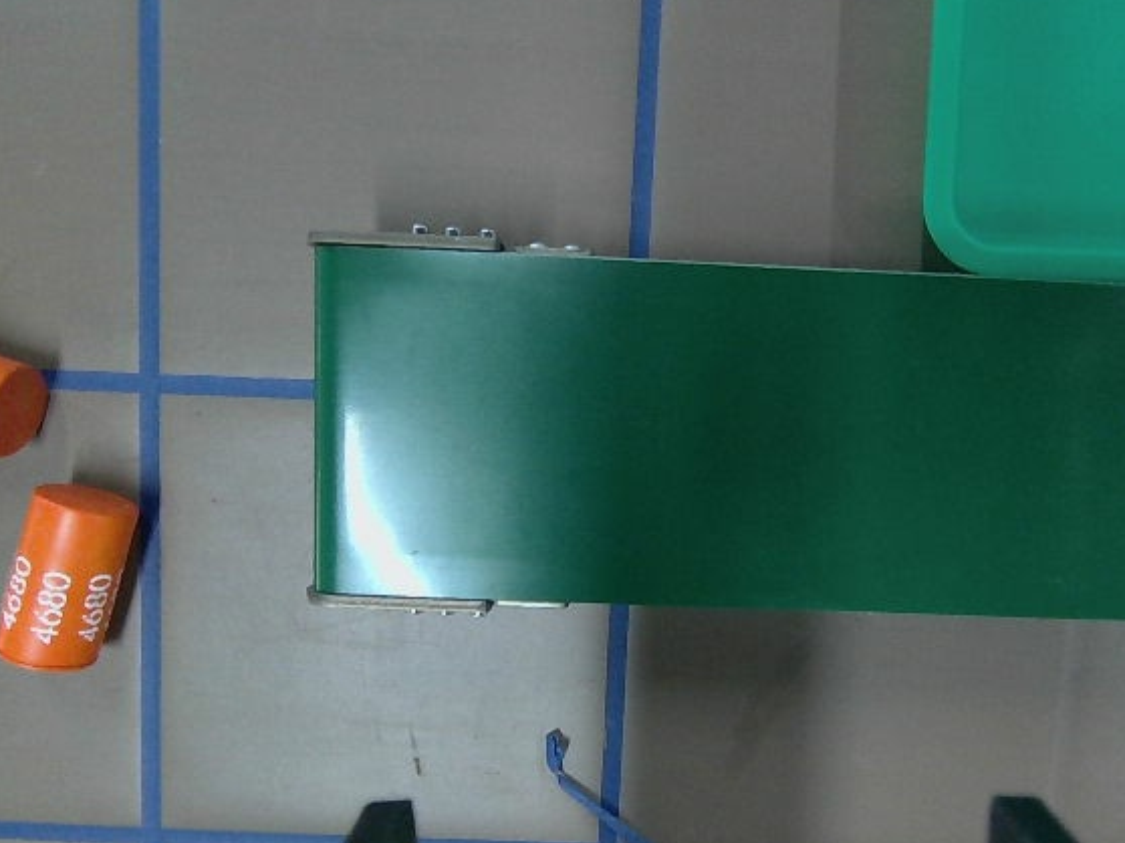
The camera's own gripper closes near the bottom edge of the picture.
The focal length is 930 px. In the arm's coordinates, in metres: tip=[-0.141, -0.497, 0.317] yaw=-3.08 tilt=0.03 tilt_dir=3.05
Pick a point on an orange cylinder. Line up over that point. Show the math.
Orange cylinder: at (75, 539)
Where the gripper would land: (648, 544)
Offset right in the picture ~ -0.265 m
Offset up in the picture ~ -0.001 m
Picture right, in the arm's axes = (cos(yaw), sin(yaw)) = (cos(-3.08), sin(-3.08)) = (-0.998, -0.062)
Picture up, in the arm's axes = (-sin(yaw), cos(yaw)) = (0.062, -0.998)
Move = offset right * picture right + offset up * picture up = -0.265 * (-0.998, -0.062) + (-0.001) * (0.062, -0.998) = (0.264, 0.017) m
Goal = tip + move = (-0.141, -0.497) + (0.264, 0.017) = (0.123, -0.480) m
Length of the move = sqrt(0.264**2 + 0.017**2) = 0.265 m
Lined up already (within 0.02 m)? 0.265 >= 0.02, so no
